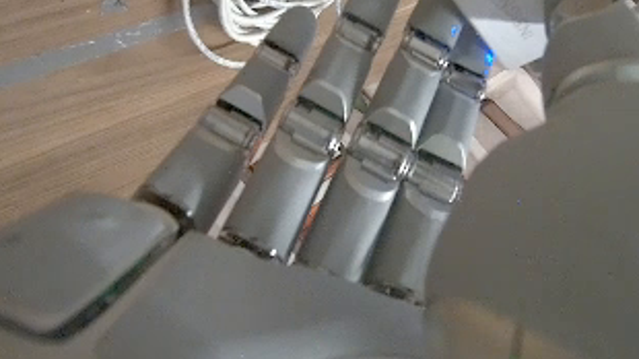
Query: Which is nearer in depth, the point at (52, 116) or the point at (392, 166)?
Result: the point at (392, 166)
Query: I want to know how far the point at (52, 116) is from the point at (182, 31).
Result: 10.8 centimetres
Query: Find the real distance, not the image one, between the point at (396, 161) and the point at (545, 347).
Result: 7.0 centimetres
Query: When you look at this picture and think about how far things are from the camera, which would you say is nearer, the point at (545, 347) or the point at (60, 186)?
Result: the point at (545, 347)
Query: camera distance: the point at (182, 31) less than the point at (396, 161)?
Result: nope
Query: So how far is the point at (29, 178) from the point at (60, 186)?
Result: 3.7 centimetres
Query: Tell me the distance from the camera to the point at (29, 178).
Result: 38.6 centimetres
